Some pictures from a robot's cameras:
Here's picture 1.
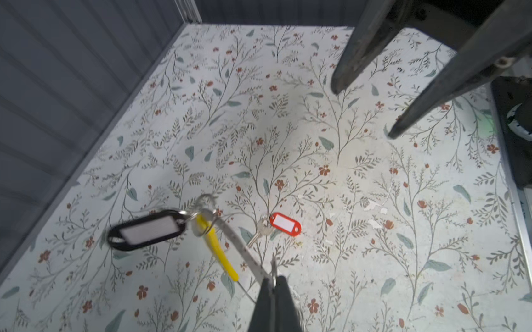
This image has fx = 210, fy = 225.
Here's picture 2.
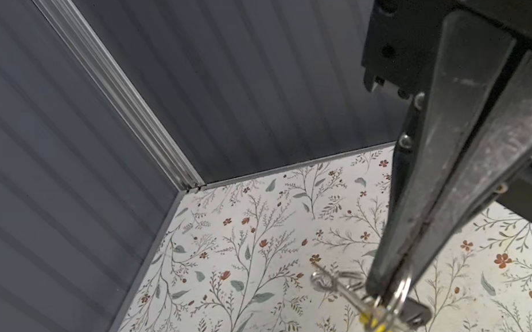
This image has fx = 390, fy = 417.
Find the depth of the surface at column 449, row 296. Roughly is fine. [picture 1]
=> About 240 millimetres
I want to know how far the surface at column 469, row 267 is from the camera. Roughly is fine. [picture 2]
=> About 421 millimetres
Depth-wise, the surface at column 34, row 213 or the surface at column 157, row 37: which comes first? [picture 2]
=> The surface at column 34, row 213
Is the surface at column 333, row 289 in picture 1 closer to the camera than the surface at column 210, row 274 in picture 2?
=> Yes
